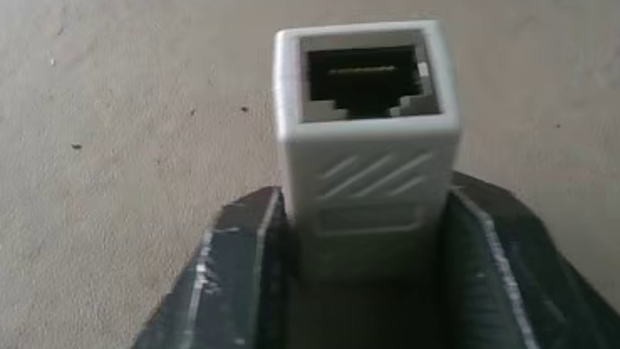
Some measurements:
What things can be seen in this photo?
A white network cable coupler, dark gripper fingers and a greyish-beige surface with a few dark specks are in view.
The white coupler at (362, 140) less wide than 0.9 cm? (yes/no)
no
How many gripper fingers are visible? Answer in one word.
Two
What's the overall length of the white coupler at (362, 140)?
~3.5 cm
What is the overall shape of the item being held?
It is a rectangular block with slightly rounded edges.
